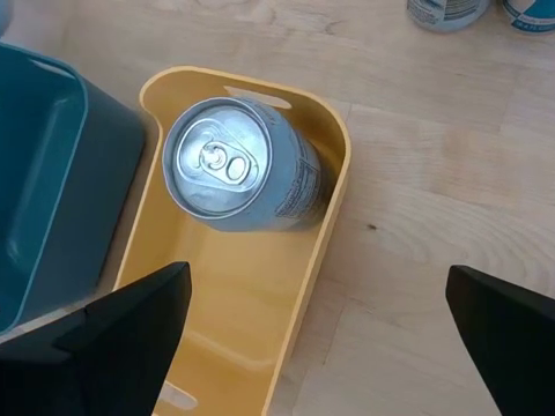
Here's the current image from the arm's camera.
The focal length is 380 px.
### Which half of the picture (right or left) would you mask so that the part of the blue tray located at (12, 265) stays visible?
right

### Put a dot at the midpoint of the silver can located at (245, 180) and the silver-and-blue soda can located at (549, 17): is the silver can located at (245, 180) to the dot's left or right?
left

### Turn the picture a quarter turn counterclockwise: would the silver-and-blue soda can located at (549, 17) be above or below the silver can located at (245, 180)?
above

